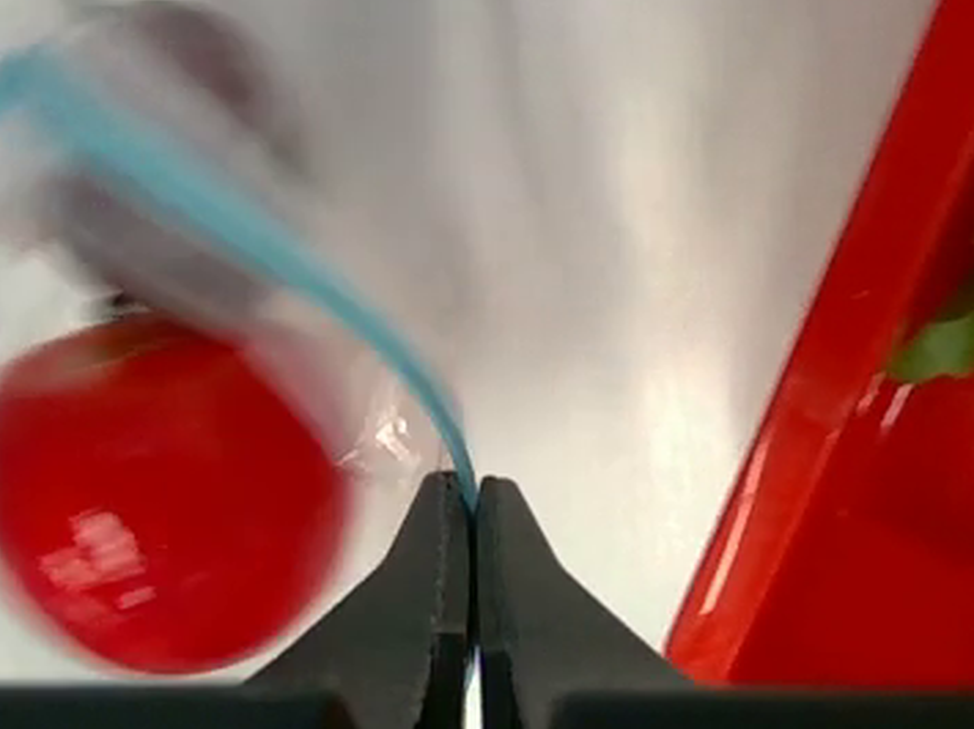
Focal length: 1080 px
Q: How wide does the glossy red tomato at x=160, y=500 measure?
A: I'd say 7.2 cm.
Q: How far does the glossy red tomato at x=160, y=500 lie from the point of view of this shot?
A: Roughly 19.2 cm.
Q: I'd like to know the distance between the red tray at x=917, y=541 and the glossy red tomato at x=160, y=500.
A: Roughly 17.1 cm.
